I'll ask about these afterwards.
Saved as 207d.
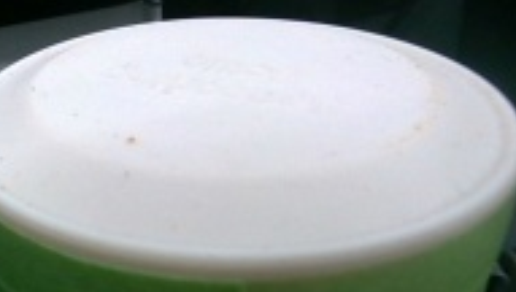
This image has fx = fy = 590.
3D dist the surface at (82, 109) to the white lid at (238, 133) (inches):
0.8
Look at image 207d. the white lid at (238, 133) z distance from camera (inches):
2.7
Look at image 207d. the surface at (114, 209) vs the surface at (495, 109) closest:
surface at (114, 209)
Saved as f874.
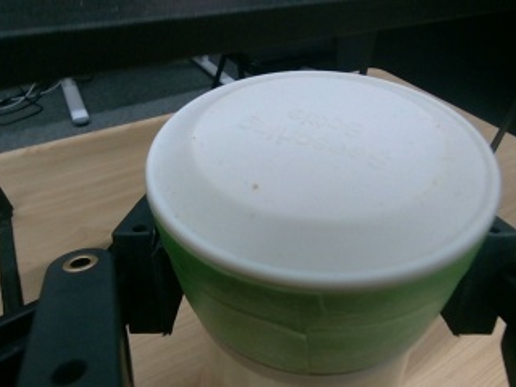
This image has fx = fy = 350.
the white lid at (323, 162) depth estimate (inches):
2.7
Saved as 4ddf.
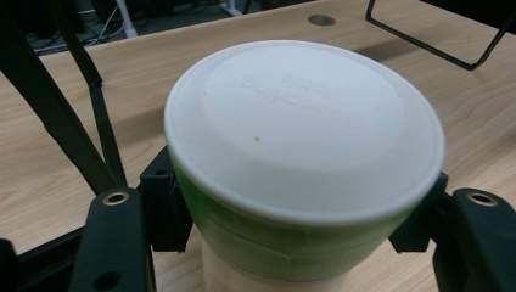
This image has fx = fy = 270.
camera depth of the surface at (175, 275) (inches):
6.8
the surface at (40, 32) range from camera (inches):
56.4
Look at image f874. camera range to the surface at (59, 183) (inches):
12.0
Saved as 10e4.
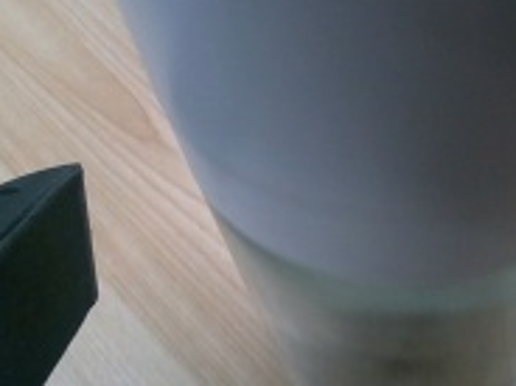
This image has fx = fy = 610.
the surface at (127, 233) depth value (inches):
7.8
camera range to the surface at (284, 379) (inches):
6.5
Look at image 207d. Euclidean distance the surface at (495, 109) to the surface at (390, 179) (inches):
0.8
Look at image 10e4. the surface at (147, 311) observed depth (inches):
7.2
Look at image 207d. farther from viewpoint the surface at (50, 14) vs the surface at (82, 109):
surface at (50, 14)
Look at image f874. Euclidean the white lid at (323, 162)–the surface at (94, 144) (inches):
12.9
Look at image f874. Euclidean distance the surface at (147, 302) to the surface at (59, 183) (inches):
10.6
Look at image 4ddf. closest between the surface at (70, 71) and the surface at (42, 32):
surface at (70, 71)
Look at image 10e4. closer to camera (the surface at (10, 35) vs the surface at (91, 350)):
surface at (91, 350)
